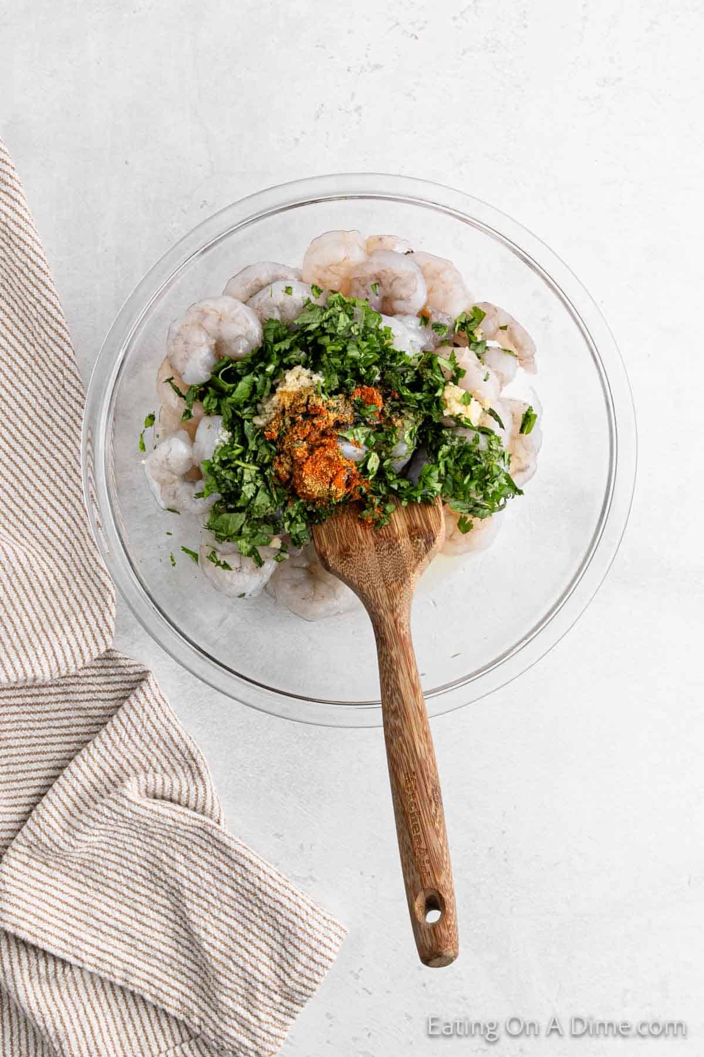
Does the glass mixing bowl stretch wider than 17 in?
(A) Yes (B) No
B

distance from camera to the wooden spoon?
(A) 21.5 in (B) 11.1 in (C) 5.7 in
A

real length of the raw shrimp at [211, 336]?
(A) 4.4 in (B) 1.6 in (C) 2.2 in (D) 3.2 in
B

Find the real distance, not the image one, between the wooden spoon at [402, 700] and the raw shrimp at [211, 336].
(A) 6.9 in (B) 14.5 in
A

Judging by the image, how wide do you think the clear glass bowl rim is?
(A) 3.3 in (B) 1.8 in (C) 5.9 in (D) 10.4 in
D

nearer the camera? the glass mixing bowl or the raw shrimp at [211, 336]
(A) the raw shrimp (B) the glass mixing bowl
A

